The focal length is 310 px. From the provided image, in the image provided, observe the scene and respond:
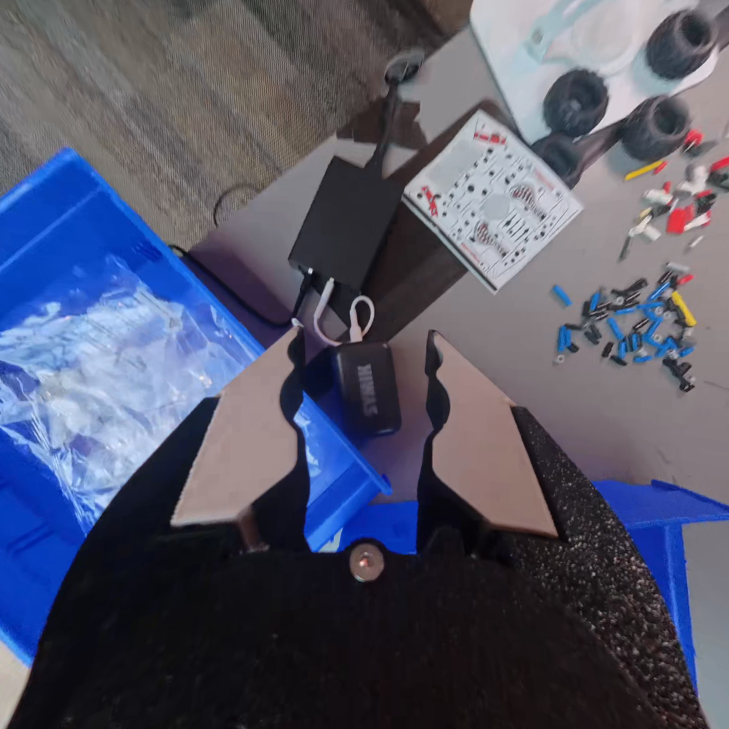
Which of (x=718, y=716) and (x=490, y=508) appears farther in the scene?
(x=718, y=716)

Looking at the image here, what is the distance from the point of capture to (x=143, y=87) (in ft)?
3.082

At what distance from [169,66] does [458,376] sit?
140.1 cm

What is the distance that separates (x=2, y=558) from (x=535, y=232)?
46.7 cm

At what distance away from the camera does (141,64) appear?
0.939 metres

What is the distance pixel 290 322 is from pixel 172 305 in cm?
9.2

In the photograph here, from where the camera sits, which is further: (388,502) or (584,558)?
(388,502)

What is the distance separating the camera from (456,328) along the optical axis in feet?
0.979

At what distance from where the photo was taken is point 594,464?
306 millimetres

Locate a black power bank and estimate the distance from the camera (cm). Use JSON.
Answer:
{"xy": [367, 388], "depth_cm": 23.1}

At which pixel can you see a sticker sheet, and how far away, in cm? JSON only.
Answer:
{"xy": [493, 201], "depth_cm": 28.4}

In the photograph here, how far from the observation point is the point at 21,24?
914 millimetres

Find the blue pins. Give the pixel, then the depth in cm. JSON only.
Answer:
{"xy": [615, 327], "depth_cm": 30.5}

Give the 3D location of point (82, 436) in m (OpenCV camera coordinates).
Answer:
(-0.200, 0.051, 0.217)

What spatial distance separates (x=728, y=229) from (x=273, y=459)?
1.628ft

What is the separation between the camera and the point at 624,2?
29.8 centimetres

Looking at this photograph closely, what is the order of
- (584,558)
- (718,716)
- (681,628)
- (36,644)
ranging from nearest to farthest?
(584,558) < (36,644) < (681,628) < (718,716)

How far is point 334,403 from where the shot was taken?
0.944 feet

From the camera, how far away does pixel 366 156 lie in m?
0.292

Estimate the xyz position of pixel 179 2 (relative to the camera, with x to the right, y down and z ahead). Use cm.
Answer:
(-57.3, -112.2, 94.7)
